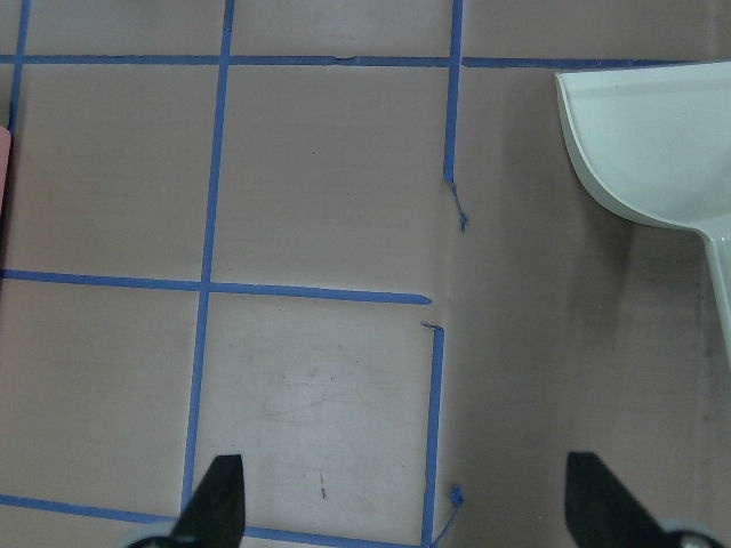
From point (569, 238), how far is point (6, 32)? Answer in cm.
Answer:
65.1 cm.
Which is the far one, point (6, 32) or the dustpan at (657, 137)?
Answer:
Point (6, 32).
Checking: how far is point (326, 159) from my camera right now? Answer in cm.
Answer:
53.9 cm.
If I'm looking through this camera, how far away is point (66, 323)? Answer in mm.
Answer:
558 mm.
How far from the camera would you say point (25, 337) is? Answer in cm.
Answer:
56.3 cm.
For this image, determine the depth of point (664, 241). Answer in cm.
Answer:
49.7 cm.
